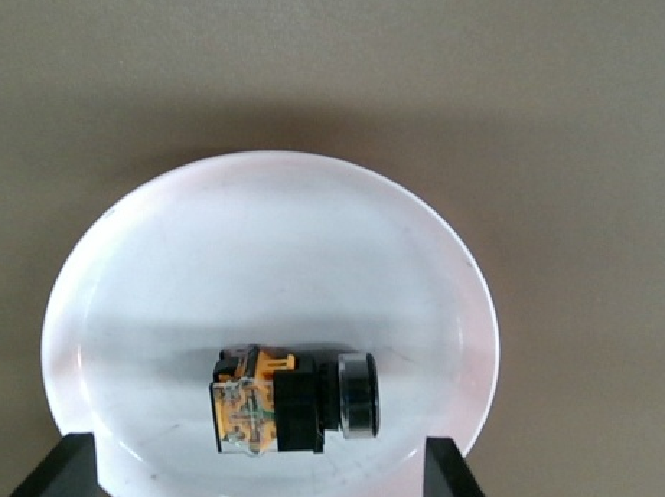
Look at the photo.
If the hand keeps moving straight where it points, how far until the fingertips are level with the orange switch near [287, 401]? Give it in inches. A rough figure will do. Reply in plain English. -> The orange switch near [287, 401]: 2 inches.
